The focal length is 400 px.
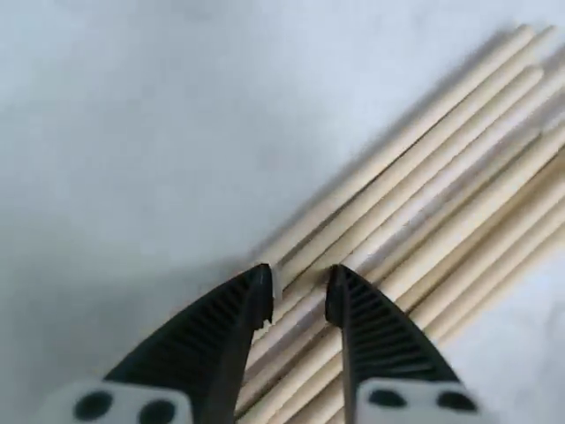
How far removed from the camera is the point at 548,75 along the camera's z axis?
0.136m

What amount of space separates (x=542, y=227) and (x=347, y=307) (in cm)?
7.8

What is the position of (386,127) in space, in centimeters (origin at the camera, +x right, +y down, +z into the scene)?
(3.7, -2.7, 13.6)

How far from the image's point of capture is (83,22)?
134 mm

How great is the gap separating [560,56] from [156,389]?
0.159 meters

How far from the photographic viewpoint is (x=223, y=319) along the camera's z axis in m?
0.103

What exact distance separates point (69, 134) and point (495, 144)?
0.147 metres

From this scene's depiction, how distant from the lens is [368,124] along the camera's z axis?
13.6 cm

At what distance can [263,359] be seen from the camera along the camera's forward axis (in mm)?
147

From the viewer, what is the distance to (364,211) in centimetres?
14.0

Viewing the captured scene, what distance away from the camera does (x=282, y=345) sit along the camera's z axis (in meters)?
0.146

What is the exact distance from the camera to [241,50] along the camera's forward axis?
133mm

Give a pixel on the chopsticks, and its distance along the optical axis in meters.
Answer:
[423, 203], 0.140 meters

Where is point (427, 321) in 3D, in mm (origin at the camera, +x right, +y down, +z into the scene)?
(52, 40, 140)

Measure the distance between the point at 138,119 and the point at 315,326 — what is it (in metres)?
0.095
